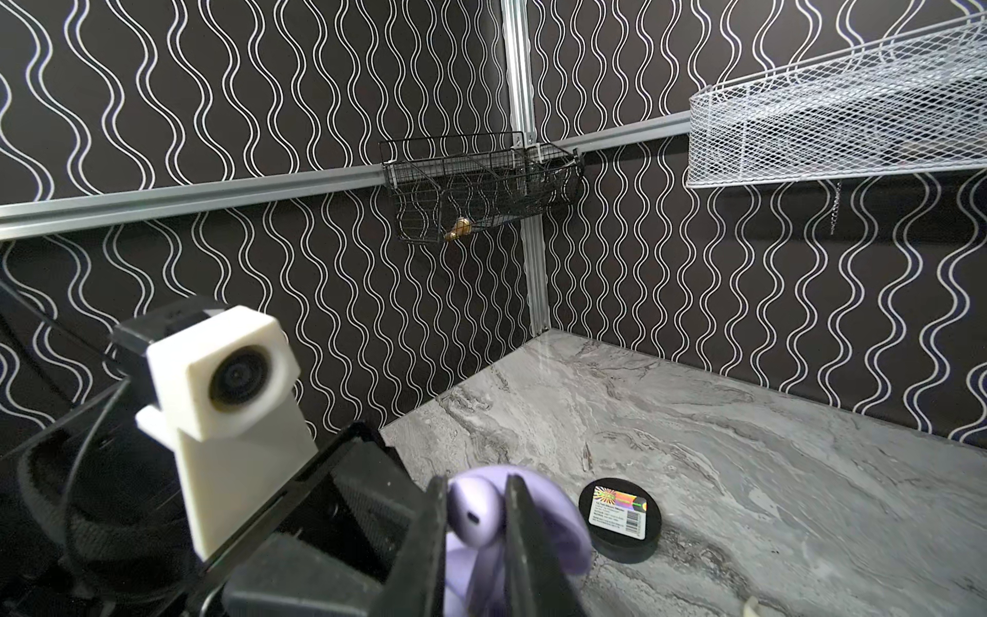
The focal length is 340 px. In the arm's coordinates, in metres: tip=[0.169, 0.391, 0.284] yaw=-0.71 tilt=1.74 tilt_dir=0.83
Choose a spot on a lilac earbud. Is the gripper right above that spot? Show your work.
Lilac earbud: pixel (474, 512)
Where the gripper would land: (480, 498)
Error right in the image ≈ 0.000 m
Error up in the image ≈ -0.013 m
Image right, in the arm's axes = (cos(yaw), sin(yaw)) = (cos(-0.71), sin(-0.71)) = (0.758, -0.652)
Image up, in the arm's axes = (-sin(yaw), cos(yaw)) = (0.652, 0.758)
Move = error right × image right + error up × image up = 0.000 × (0.758, -0.652) + (-0.013) × (0.652, 0.758) = (-0.008, -0.010) m
Target = tip + move = (0.169, 0.391) + (-0.008, -0.010) = (0.161, 0.381) m
Length of the move = √((-0.008)² + (-0.010)²) = 0.013 m
Lined up (within 0.02 m)? 0.013 < 0.02, so yes
